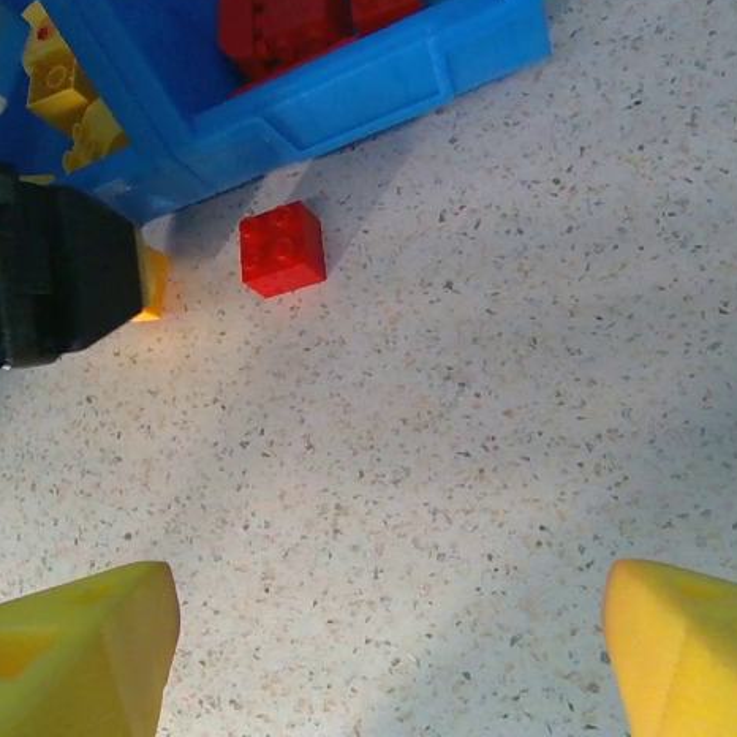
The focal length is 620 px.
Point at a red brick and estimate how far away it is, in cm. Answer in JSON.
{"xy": [282, 249], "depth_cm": 25.9}
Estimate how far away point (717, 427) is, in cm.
20.3
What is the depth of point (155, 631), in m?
0.086
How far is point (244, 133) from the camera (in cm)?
24.7
